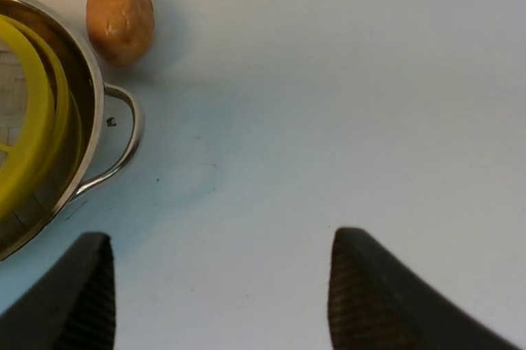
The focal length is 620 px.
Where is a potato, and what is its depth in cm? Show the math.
Position in the image: (118, 3)
Edges: (86, 21), (154, 21)
Size in pixels = 154 - 86 = 68 px
Real size: about 5.9 cm
Depth = focal length * real size / size in pixels = 620 * 5.9 / 68 = 53.8 cm
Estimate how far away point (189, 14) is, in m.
0.617
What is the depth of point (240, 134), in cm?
54.2
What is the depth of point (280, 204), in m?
0.506
